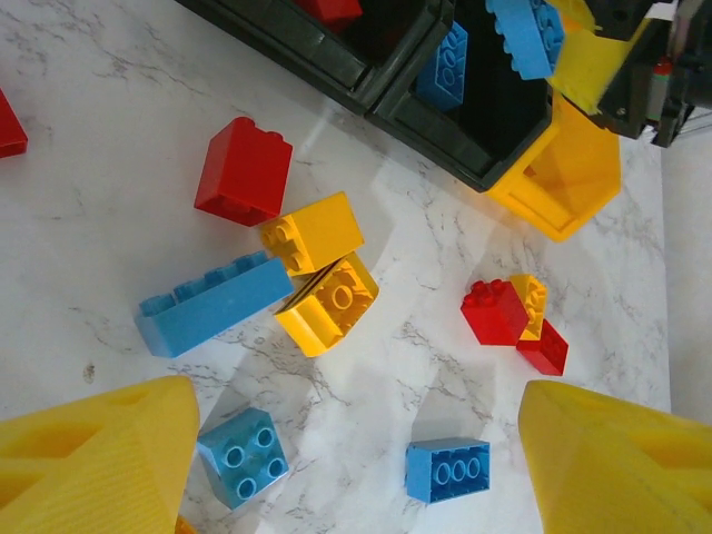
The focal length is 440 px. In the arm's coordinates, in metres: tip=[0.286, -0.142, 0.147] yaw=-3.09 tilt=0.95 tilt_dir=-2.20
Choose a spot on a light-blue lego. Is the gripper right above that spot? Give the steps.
Light-blue lego: pixel (243, 458)
Spot straight below the gripper: (162, 365)
Error right in the picture ≈ 0.031 m
Error up in the picture ≈ -0.040 m
Picture right, in the arm's axes = (cos(yaw), sin(yaw)) = (cos(-3.09), sin(-3.09)) = (-0.999, -0.052)
Picture up, in the arm's axes = (-sin(yaw), cos(yaw)) = (0.052, -0.999)
Move = error right × picture right + error up × picture up = 0.031 × (-0.999, -0.052) + (-0.040) × (0.052, -0.999) = (-0.033, 0.038) m
Target = tip + move = (0.286, -0.142) + (-0.033, 0.038) = (0.253, -0.104) m
Length of the move = √((-0.033)² + 0.038²) = 0.050 m
Lined up (within 0.02 m)? 0.050 ≥ 0.02, so no
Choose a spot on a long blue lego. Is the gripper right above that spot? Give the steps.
Long blue lego: pixel (441, 78)
Spot straight below the gripper: (162, 365)
Error right in the picture ≈ 0.167 m
Error up in the picture ≈ 0.201 m
Picture right, in the arm's axes = (cos(yaw), sin(yaw)) = (cos(-3.09), sin(-3.09)) = (-0.999, -0.052)
Picture up, in the arm's axes = (-sin(yaw), cos(yaw)) = (0.052, -0.999)
Move = error right × picture right + error up × picture up = 0.167 × (-0.999, -0.052) + 0.201 × (0.052, -0.999) = (-0.156, -0.209) m
Target = tip + move = (0.286, -0.142) + (-0.156, -0.209) = (0.130, -0.351) m
Length of the move = √((-0.156)² + (-0.209)²) = 0.261 m
Lined up (within 0.02 m)? 0.261 ≥ 0.02, so no
